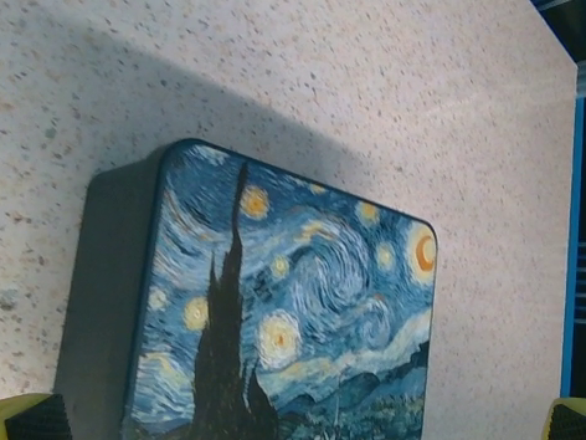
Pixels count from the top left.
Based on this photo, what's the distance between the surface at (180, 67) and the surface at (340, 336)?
About 15.8 cm.
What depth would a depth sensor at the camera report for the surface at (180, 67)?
About 25.3 cm.
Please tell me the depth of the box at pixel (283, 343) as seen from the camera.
About 19.2 cm.
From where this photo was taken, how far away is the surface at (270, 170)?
About 19.1 cm.
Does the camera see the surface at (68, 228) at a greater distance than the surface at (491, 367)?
No.
